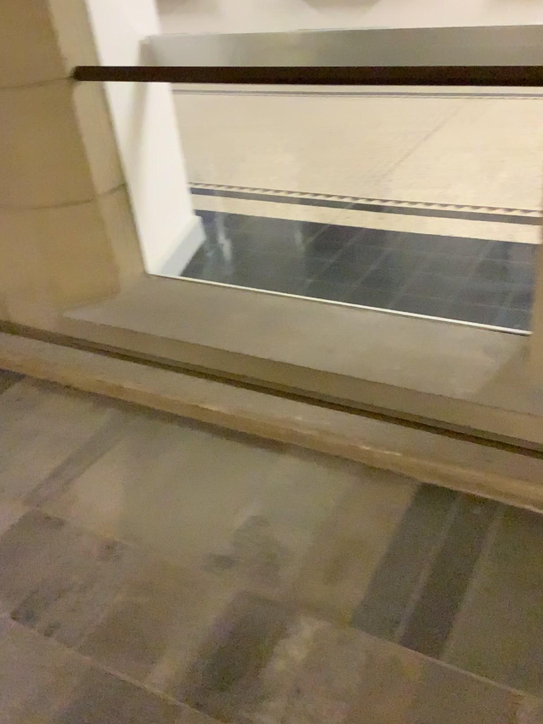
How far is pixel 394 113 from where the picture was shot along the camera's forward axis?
15.7 ft

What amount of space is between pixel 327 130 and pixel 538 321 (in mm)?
3135

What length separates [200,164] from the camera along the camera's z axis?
4582mm

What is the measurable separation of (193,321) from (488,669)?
61.1 inches

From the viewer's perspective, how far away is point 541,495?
176 cm

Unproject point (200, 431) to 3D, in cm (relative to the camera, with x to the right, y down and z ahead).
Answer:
(-22, 22, 222)

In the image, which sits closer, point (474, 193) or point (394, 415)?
point (394, 415)

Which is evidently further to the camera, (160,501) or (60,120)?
(60,120)

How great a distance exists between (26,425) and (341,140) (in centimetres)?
301

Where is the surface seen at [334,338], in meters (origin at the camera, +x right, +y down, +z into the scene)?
(0.21, -0.08, 2.35)

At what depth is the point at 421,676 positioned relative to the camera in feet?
4.75

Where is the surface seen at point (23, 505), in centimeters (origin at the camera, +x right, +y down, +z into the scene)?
(-70, 40, 203)

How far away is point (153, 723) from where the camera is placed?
4.71 feet

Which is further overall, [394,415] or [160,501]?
[394,415]

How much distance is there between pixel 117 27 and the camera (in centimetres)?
250

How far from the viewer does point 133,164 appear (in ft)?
8.87

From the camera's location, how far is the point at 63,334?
2778 mm

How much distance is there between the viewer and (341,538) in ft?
5.84

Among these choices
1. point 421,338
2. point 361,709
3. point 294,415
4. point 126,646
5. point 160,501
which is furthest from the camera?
point 421,338

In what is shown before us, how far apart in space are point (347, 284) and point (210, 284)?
0.56 metres

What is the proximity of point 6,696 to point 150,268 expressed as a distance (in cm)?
178

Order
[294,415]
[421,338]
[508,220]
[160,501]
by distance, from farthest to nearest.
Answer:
[508,220], [421,338], [294,415], [160,501]

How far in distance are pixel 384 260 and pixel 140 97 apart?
1.20 meters
